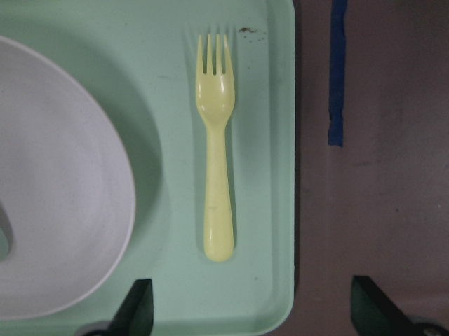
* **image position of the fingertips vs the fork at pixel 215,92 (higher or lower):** lower
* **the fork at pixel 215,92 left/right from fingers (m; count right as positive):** -0.019
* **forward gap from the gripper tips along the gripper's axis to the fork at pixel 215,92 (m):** 0.055
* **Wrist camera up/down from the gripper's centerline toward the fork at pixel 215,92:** up
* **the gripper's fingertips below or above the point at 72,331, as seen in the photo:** above
